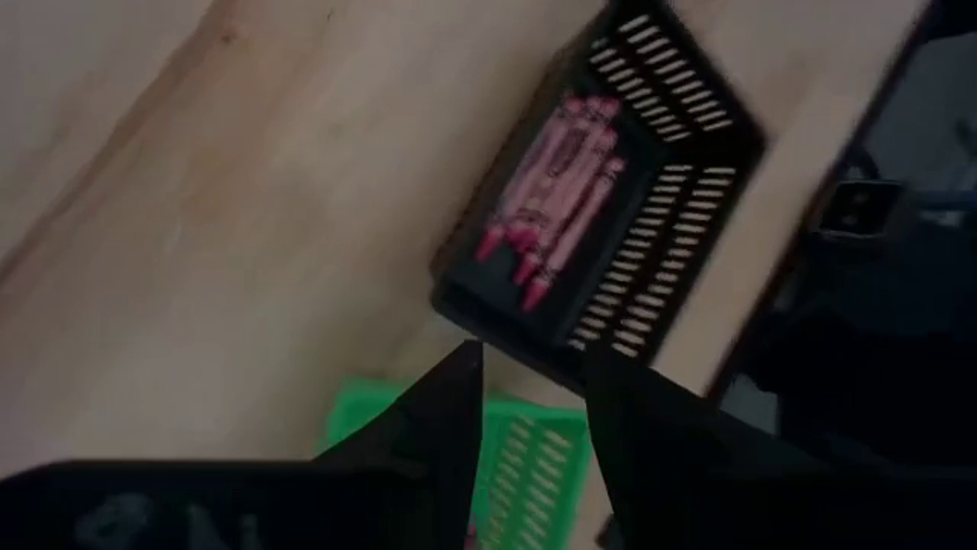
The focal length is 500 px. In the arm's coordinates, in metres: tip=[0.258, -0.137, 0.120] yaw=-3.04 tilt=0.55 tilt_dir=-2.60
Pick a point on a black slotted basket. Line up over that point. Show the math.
Black slotted basket: at (672, 214)
Spot straight below the gripper: (376, 292)
Error right in the image ≈ 0.145 m
Error up in the image ≈ 0.033 m
Image right, in the arm's axes = (cos(yaw), sin(yaw)) = (cos(-3.04), sin(-3.04)) = (-0.995, -0.101)
Image up, in the arm's axes = (-sin(yaw), cos(yaw)) = (0.101, -0.995)
Move = error right × image right + error up × image up = 0.145 × (-0.995, -0.101) + 0.033 × (0.101, -0.995) = (-0.141, -0.047) m
Goal = tip + move = (0.258, -0.137) + (-0.141, -0.047) = (0.117, -0.184) m
Length of the move = √((-0.141)² + (-0.047)²) = 0.149 m
Lined up before the move (within 0.02 m)? 0.149 ≥ 0.02, so no
